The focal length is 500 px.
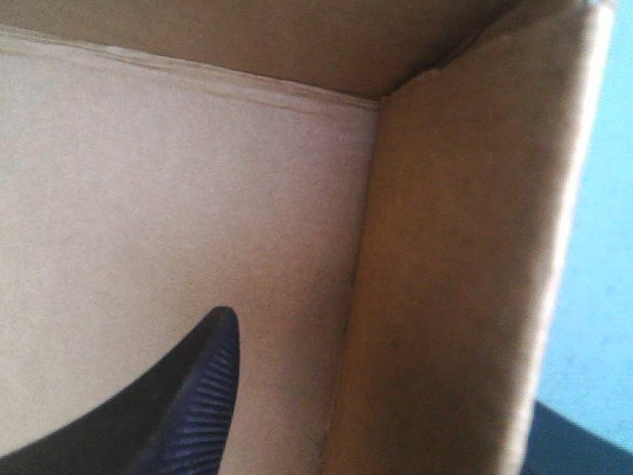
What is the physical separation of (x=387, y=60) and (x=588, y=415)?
137mm

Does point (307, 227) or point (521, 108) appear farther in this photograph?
point (307, 227)

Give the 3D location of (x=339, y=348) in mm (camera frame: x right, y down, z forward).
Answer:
(7, 36, 161)

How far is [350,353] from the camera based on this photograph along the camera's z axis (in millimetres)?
150

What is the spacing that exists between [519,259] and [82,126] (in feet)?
0.42

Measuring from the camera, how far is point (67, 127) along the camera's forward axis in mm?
146

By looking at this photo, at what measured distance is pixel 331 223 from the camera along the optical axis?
155 mm

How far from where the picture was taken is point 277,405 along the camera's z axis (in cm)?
16.4

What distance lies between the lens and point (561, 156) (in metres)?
0.07

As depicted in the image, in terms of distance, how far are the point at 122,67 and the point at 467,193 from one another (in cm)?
11.0

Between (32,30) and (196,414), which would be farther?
(32,30)

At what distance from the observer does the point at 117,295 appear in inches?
6.13

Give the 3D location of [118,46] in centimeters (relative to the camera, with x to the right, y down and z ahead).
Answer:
(-5.7, -5.5, 14.1)

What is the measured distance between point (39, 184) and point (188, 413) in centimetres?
10.2

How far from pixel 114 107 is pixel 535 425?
0.438 feet

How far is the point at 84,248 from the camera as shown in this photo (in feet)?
0.50

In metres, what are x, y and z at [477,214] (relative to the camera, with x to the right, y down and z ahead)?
(0.026, -0.004, 0.082)

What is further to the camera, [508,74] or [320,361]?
[320,361]

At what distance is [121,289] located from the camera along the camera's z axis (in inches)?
6.12

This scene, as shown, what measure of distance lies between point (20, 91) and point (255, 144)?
2.72 inches

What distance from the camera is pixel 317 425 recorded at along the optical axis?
16.6cm
